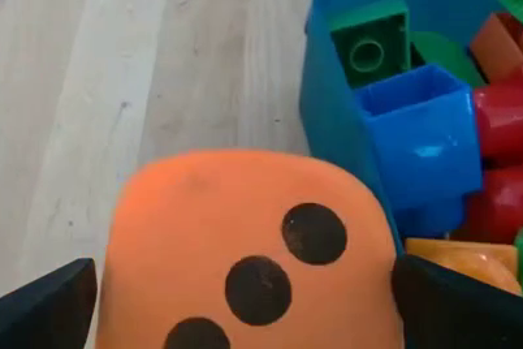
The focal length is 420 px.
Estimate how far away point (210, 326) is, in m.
0.100
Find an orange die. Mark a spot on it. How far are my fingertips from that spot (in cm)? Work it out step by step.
Where the fingertips would meet: at (241, 270), depth ≈ 11.0 cm
Orange die: at (124, 258), depth ≈ 10.6 cm
Ahead = object depth - fingertip depth = 10.6 - 11.0 = -0.4 cm
Right of the fingertips ≈ -3.0 cm
Down from the fingertips ≈ -0.4 cm
Total distance = √(ahead² + right² + down²) = √((-0.4)² + (-3.0)² + (-0.4)²) = 3.1 cm
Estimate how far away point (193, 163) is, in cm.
11.5
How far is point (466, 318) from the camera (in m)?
0.080
